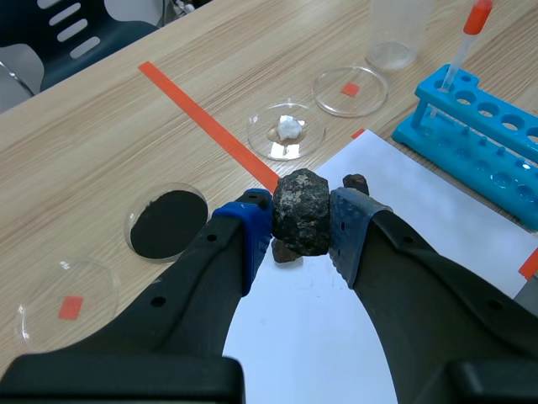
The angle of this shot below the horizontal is 57 degrees.
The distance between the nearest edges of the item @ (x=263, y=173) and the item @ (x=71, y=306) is 0.206 m.
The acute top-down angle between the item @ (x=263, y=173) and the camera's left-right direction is 50 degrees.
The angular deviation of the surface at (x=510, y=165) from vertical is 89 degrees.
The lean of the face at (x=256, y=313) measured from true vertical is 90 degrees.
